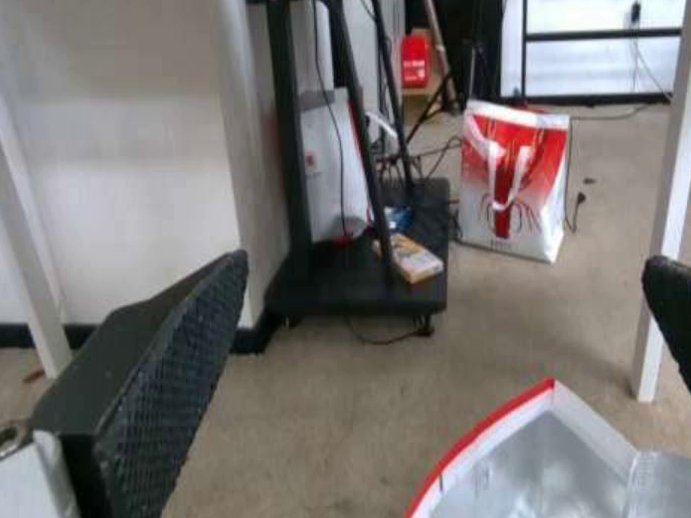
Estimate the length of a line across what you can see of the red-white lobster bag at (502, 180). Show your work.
Physical size ≈ 27.2 cm
Endpoints: (462, 178), (564, 184)
Size in pixels = √((564 - 462)² + (184 - 178)²) = 102 px
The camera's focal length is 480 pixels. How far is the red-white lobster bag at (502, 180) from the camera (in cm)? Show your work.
Distance from the camera = focal length × physical size / size in pixels = 480 × 27.2 / 102 = 128.0 cm
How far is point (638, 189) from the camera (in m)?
1.728
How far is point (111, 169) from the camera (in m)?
0.938
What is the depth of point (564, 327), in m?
1.072
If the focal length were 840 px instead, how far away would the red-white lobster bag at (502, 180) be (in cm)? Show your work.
Distance from the camera = focal length × physical size / size in pixels = 840 × 27.2 / 102 = 224.0 cm
